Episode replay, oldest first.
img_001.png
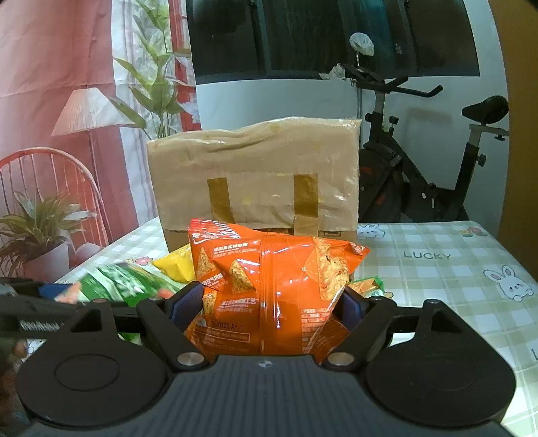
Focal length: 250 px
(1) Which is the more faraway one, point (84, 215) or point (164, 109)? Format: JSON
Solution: {"result": "point (164, 109)"}
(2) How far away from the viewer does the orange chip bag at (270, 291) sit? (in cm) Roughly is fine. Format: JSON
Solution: {"result_cm": 11}
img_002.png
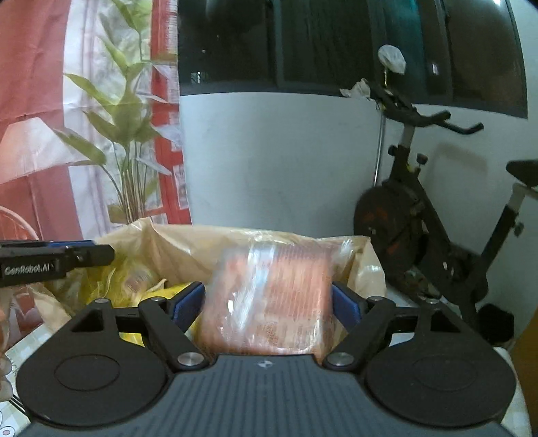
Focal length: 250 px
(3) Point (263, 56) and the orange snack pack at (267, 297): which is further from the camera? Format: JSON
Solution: {"result": "point (263, 56)"}
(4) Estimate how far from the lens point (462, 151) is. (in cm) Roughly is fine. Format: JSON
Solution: {"result_cm": 92}
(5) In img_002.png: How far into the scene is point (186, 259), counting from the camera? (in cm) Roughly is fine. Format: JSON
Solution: {"result_cm": 29}
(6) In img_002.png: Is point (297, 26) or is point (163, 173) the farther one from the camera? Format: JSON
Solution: {"result": "point (297, 26)"}
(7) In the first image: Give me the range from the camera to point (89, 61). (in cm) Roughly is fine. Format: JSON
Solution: {"result_cm": 46}
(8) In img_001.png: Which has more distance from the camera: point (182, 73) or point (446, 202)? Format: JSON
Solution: {"result": "point (446, 202)"}
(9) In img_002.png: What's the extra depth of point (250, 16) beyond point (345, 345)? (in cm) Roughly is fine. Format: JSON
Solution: {"result_cm": 101}
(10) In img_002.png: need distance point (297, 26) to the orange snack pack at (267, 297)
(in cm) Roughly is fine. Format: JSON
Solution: {"result_cm": 155}
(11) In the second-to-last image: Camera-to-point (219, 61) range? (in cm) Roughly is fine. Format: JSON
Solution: {"result_cm": 129}
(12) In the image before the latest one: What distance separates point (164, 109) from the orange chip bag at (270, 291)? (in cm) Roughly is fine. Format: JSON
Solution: {"result_cm": 85}
